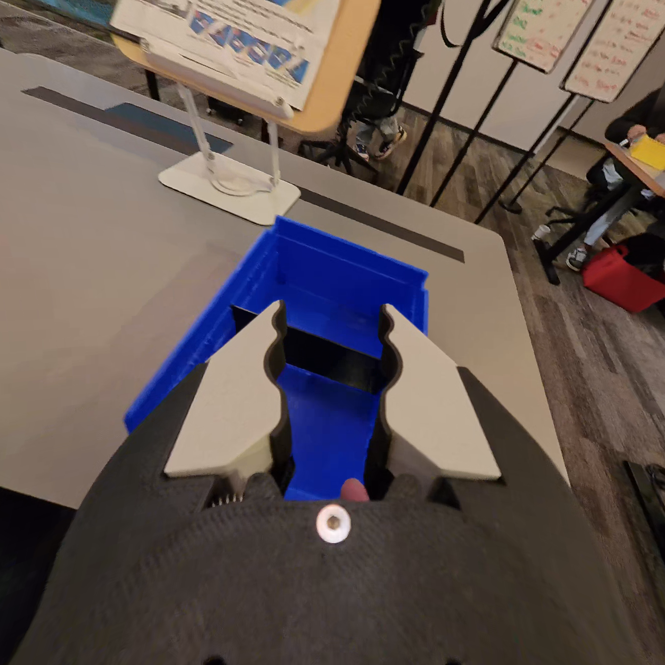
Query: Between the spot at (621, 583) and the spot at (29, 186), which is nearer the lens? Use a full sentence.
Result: From the camera's viewpoint, the closer of the spot at (29, 186) and the spot at (621, 583) is the spot at (29, 186).
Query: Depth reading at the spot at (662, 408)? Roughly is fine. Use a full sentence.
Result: From the look of it, the spot at (662, 408) is 1552 millimetres from the camera.
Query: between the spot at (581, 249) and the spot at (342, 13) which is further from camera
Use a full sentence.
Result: Comparing the spot at (581, 249) with the spot at (342, 13), the object at greater depth is the spot at (581, 249).
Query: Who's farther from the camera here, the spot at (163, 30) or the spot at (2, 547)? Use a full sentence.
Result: Comparing how far the spot at (163, 30) and the spot at (2, 547) are from the camera, the farther is the spot at (163, 30).
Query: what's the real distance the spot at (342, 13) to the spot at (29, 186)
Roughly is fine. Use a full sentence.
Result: The 3D distance between the spot at (342, 13) and the spot at (29, 186) comes to 514 millimetres.
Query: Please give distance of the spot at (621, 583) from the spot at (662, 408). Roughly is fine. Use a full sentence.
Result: Measured in 3D, the distance from the spot at (621, 583) to the spot at (662, 408) is 1107 millimetres.
